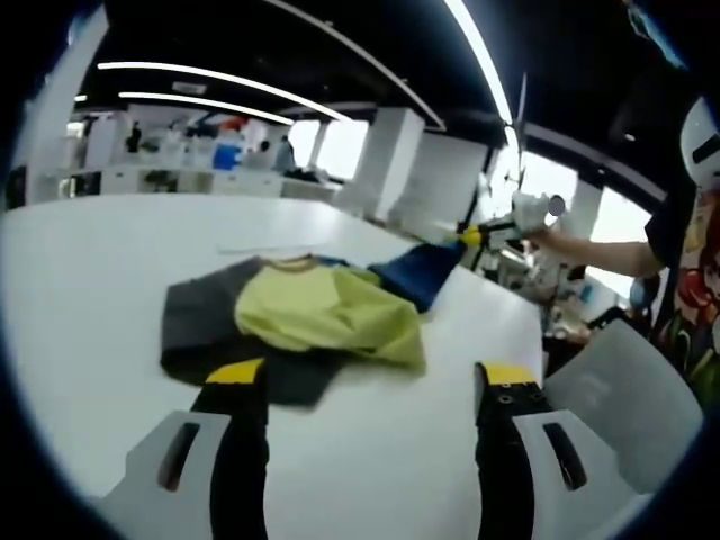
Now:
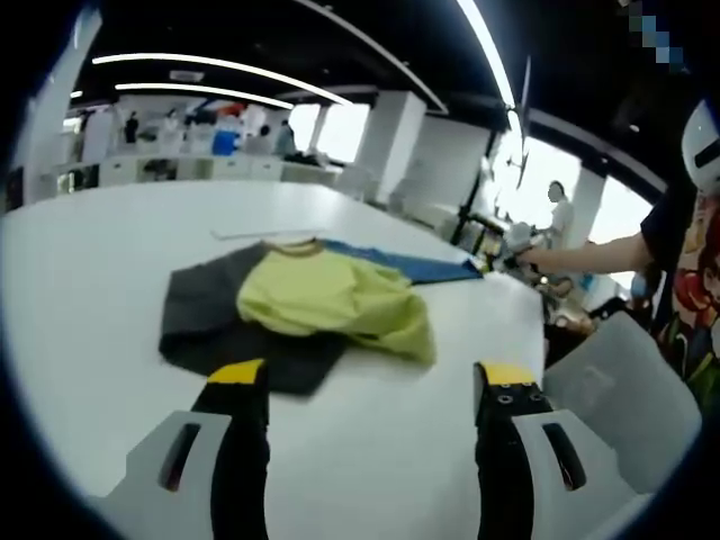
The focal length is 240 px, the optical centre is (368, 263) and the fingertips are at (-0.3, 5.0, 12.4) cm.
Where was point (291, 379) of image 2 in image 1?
[291, 389]
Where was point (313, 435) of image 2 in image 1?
[313, 446]
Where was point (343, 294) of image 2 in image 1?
[339, 308]
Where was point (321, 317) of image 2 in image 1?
[318, 333]
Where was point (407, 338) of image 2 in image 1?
[403, 347]
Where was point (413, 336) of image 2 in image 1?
[408, 346]
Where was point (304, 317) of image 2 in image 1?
[301, 333]
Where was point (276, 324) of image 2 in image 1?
[274, 339]
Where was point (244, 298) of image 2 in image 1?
[241, 312]
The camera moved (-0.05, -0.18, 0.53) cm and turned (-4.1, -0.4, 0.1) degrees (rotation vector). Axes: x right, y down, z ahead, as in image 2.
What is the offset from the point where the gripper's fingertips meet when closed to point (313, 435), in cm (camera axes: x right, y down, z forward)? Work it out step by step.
In image 1: (313, 446)
Lens distortion: too large to triangulate
Depth ≈ 15.2 cm
Right of the camera ≈ -4.5 cm
Down from the camera ≈ 13.8 cm
Offset = (right, down, depth) − fingertips = (-4.5, 13.8, 15.2) − (-0.3, 5.0, 12.4) = (-4.2, 8.8, 2.8) cm
Between the fingers? no
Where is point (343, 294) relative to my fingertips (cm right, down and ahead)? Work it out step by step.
In image 1: (339, 308)
Lens distortion: small
Without the rotation = (339, 308) rotated by (4.1, 0.4, -0.1) degrees = (341, 290)
Disparity in y = 290 − 294 = -4 px, too small to triangulate
Depth ≈ 34.1 cm
Right of the camera = (x − centre x) × depth / focal length = (343 − 368) × 34.1 / 240 = -3.6 cm
Down from the camera = (y − centre y) × depth / focal length = (294 − 263) × 34.1 / 240 = 4.4 cm
Offset = (right, down, depth) − fingertips = (-3.6, 4.4, 34.1) − (-0.3, 5.0, 12.4) = (-3.3, -0.6, 21.7) cm
Between the fingers? no
